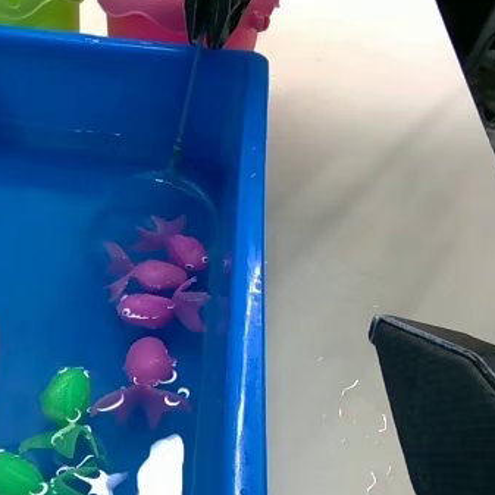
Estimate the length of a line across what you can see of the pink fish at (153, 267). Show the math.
Actual size ≈ 3.1 cm
Edge pixels: (111, 271), (178, 266)
Size in pixels = √((178 - 111)² + (271 - 266)²) = 67 px
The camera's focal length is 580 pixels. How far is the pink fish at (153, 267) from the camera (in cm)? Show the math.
Depth = focal length × actual size / size in pixels = 580 × 3.1 / 67 = 26.8 cm
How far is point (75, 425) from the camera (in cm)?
20.4
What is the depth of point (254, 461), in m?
0.14
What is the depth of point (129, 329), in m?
0.24
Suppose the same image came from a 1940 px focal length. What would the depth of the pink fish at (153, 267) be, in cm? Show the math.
Depth = focal length × actual size / size in pixels = 1940 × 3.1 / 67 = 89.8 cm
